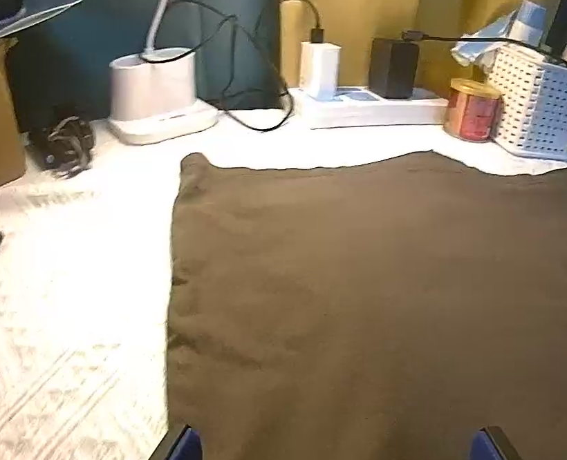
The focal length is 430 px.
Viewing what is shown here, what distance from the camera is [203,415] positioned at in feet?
0.520

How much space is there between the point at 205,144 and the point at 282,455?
11.89 inches

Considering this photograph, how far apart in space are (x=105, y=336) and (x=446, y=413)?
16.6 centimetres

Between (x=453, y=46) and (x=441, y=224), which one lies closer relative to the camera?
(x=441, y=224)

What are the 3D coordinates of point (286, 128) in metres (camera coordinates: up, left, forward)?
(0.104, -0.001, 0.422)

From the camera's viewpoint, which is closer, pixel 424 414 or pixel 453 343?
pixel 424 414

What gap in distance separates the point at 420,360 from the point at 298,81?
1.168 ft

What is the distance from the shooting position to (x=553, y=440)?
0.143 metres

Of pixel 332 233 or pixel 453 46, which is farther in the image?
pixel 453 46

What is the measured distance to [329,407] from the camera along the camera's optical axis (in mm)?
159

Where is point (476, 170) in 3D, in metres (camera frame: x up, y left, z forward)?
(0.059, -0.167, 0.346)

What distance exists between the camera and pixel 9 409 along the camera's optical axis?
0.156m

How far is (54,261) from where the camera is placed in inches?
9.52

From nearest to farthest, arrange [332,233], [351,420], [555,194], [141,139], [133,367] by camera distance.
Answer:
[351,420] → [133,367] → [332,233] → [555,194] → [141,139]

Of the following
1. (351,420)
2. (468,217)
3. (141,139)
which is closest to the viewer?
(351,420)

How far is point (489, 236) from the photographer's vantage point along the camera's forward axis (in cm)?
26.8

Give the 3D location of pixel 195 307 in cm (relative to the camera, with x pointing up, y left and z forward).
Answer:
(-3.8, 4.5, 20.8)

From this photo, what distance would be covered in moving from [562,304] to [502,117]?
276 mm

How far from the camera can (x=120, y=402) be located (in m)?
0.165

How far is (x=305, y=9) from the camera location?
0.411 meters

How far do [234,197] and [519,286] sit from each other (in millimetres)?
193

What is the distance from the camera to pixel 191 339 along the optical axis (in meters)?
0.191

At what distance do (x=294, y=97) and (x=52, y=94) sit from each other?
26.7 centimetres
